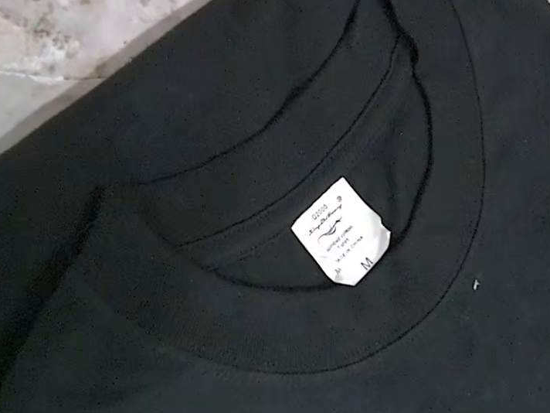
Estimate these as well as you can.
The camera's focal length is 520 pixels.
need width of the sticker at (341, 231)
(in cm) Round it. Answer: 3 cm
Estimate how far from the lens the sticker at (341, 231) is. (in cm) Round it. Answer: 19 cm
